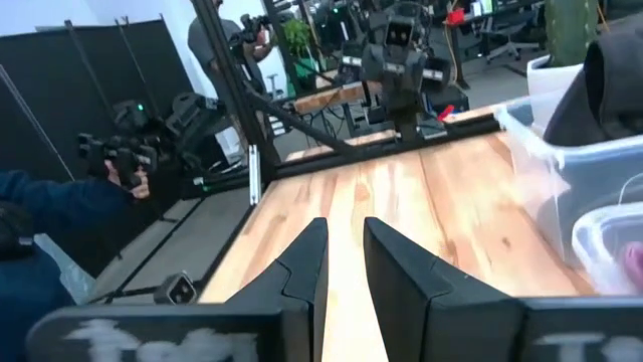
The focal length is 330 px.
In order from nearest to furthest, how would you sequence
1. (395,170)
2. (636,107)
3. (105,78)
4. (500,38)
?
(636,107) < (395,170) < (105,78) < (500,38)

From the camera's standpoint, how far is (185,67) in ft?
11.89

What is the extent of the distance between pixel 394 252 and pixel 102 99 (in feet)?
10.96

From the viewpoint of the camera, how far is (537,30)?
432.2 cm

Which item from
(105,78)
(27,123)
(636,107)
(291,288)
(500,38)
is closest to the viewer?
(291,288)

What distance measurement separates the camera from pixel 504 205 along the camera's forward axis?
1.588ft

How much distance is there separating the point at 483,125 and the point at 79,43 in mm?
3175

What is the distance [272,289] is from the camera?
0.06 m

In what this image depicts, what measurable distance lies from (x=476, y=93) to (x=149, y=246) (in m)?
3.79

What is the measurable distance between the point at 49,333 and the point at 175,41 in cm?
409.6

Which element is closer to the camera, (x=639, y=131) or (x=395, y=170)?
(x=639, y=131)

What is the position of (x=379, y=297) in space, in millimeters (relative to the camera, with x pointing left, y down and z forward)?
(-16, 32, 90)

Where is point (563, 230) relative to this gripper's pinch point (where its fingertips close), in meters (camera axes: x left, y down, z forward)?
(-0.242, 0.034, 0.226)

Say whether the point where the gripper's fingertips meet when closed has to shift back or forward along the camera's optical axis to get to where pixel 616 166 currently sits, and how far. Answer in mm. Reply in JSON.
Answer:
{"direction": "forward", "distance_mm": 168}

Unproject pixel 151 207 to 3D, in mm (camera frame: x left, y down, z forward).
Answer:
(1669, 270, 3223)

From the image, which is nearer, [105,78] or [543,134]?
[543,134]

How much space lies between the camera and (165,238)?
2891mm

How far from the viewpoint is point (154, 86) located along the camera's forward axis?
326.5 centimetres

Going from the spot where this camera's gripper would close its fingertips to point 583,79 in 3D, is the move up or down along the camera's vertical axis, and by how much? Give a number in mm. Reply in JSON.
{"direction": "up", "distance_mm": 141}

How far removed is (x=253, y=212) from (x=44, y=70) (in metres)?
2.65

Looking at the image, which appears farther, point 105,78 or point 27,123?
point 105,78

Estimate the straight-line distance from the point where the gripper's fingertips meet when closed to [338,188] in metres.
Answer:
0.61

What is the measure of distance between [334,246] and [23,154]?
264.9 cm

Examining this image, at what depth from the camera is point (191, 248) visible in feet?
8.45

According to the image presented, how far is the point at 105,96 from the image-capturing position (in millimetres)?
2780

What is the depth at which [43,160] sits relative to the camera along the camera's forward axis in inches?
90.34

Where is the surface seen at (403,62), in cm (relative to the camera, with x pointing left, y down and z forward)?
(-13.9, -19.4, 53.8)
